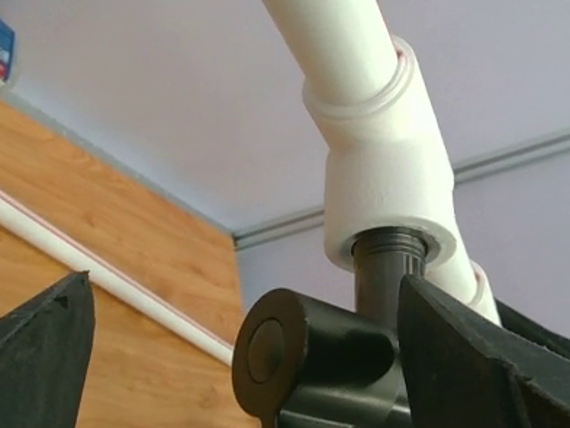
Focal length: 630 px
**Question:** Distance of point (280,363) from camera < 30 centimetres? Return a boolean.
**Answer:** true

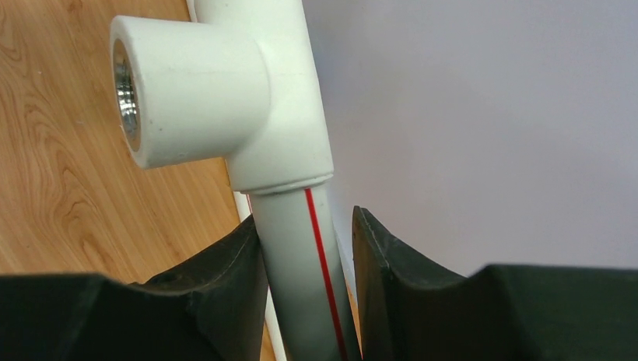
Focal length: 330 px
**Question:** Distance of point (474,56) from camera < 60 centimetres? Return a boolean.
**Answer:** true

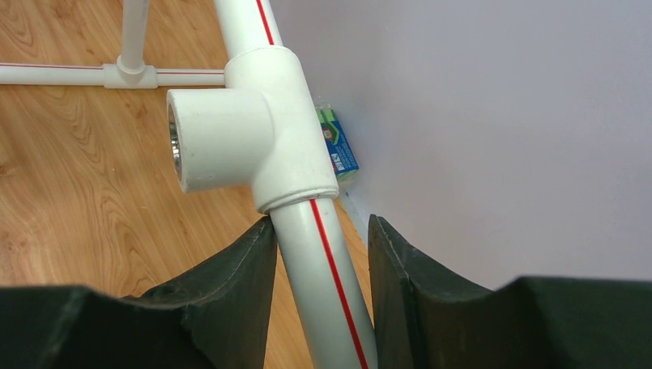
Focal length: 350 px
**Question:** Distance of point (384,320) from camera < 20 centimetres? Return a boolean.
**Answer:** true

